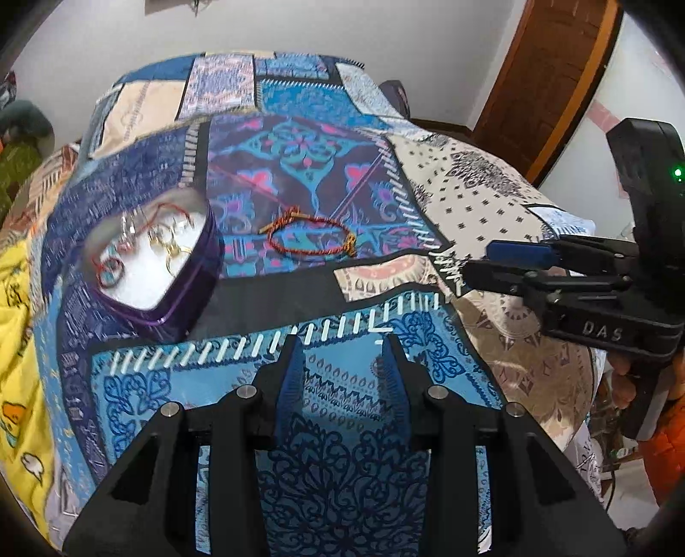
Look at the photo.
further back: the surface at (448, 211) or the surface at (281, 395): The surface at (448, 211)
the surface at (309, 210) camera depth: 210 millimeters
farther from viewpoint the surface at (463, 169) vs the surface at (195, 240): The surface at (463, 169)
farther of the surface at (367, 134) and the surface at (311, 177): The surface at (367, 134)
